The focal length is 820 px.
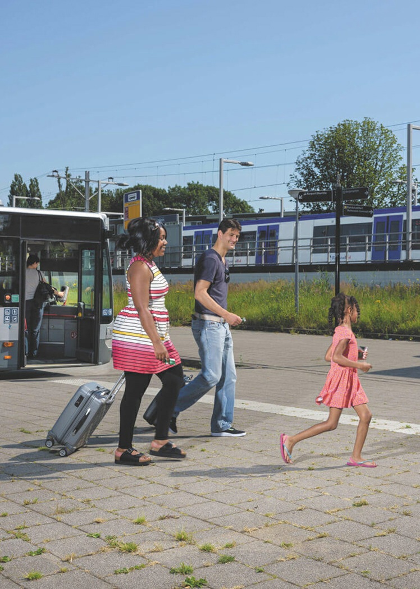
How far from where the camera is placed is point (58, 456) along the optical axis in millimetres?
6477

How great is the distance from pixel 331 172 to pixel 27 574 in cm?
5110

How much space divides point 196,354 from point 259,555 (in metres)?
12.9

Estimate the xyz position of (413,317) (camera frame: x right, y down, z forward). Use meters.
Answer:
(5.37, 0.62, 21.69)

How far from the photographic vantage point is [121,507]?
4902 mm

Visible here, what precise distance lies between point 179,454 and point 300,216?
40.5 meters

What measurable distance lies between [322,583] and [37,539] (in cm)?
153

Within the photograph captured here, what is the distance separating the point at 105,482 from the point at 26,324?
26.2 feet

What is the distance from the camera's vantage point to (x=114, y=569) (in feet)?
12.5

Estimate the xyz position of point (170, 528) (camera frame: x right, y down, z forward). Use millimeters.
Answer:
(-216, 1274, 4477)

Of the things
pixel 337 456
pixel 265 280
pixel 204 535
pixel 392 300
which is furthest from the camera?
pixel 265 280

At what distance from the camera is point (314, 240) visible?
4022cm

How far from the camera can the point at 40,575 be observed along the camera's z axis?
3711 millimetres

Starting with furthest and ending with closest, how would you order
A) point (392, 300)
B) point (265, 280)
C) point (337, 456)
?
point (265, 280) → point (392, 300) → point (337, 456)

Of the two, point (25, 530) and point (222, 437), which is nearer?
point (25, 530)

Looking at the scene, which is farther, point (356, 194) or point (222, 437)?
point (356, 194)

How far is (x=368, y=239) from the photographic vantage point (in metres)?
34.6

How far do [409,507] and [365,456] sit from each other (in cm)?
155

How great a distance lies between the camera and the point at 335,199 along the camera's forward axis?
46.7 feet

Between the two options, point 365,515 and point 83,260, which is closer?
point 365,515

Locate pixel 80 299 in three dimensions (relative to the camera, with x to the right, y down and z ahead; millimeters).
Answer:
(-2196, 90, 13938)

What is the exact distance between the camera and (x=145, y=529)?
14.6ft

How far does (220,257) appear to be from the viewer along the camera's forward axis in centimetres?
704
